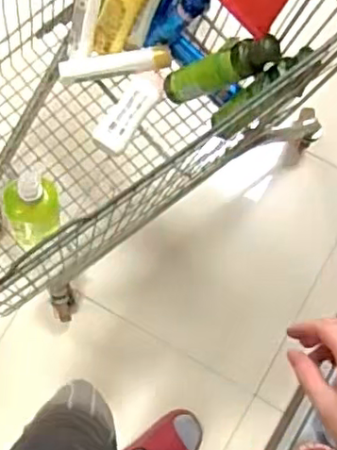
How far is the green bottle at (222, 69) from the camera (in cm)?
99.8
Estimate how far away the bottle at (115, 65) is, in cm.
108.8
